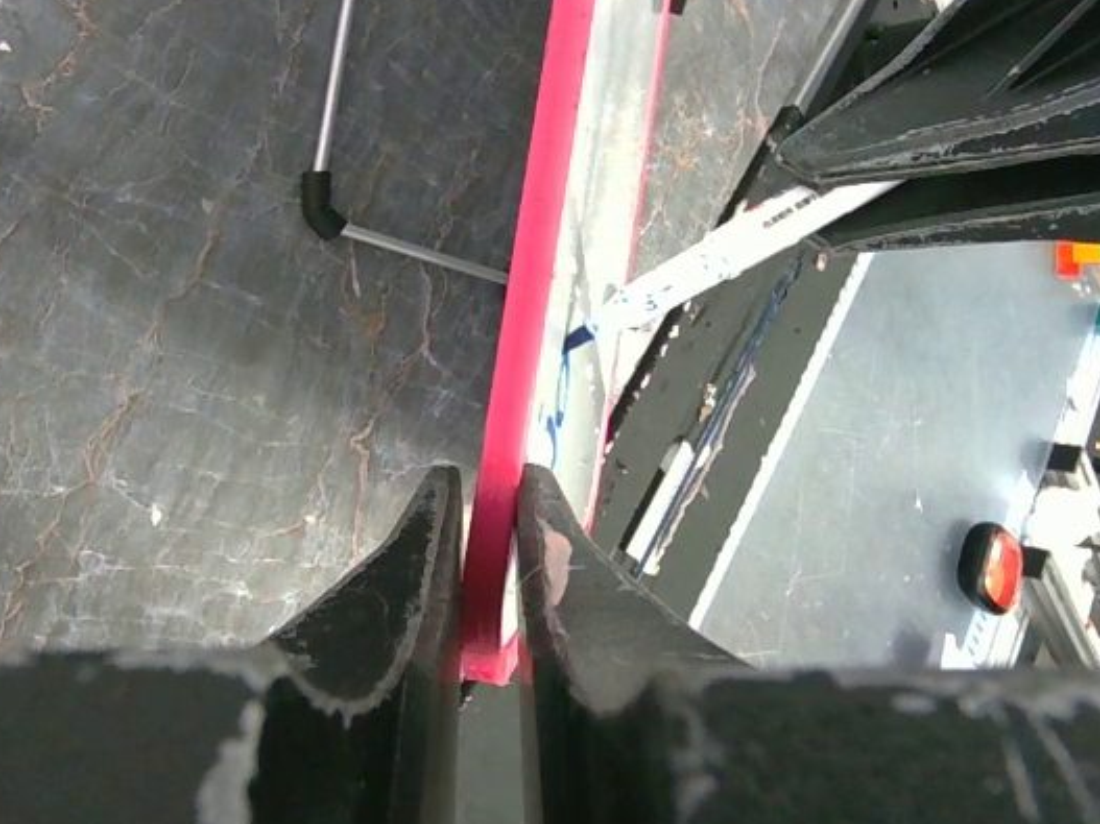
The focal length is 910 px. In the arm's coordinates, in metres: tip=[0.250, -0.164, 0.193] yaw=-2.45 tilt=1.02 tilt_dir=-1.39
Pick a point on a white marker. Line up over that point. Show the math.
White marker: pixel (796, 213)
Where the gripper would land: (137, 411)
Error right in the picture: about 0.060 m
Error up in the picture: about 0.048 m
Picture right, in the arm's axes = (cos(yaw), sin(yaw)) = (cos(-2.45), sin(-2.45)) = (-0.770, -0.638)
Picture up, in the arm's axes = (-sin(yaw), cos(yaw)) = (0.638, -0.770)
Move = error right * picture right + error up * picture up = 0.060 * (-0.770, -0.638) + 0.048 * (0.638, -0.770) = (-0.016, -0.075) m
Goal = tip + move = (0.250, -0.164) + (-0.016, -0.075) = (0.234, -0.239) m
Distance to move = sqrt((-0.016)^2 + (-0.075)^2) = 0.077 m
Lined up to begin with (within 0.02 m)? 0.077 >= 0.02, so no
